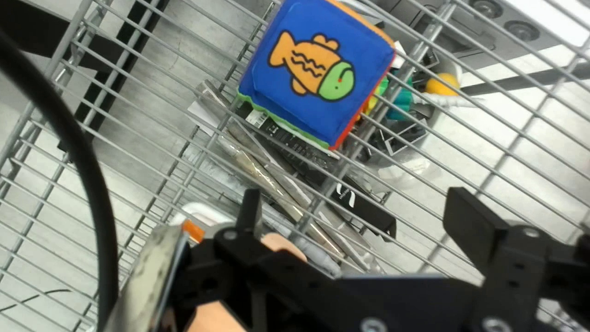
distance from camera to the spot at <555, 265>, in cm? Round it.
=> Looking through the camera, the spot at <555, 265> is about 11 centimeters away.
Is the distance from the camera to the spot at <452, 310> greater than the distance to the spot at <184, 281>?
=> No.
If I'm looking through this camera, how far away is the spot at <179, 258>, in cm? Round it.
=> In this image, the depth of the spot at <179, 258> is roughly 10 centimeters.
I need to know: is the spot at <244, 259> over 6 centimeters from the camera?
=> Yes.
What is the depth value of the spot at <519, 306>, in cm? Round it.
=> The camera sees the spot at <519, 306> at a depth of 7 centimeters.
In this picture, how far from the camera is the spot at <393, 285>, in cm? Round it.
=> The z-distance from the camera to the spot at <393, 285> is 9 centimeters.
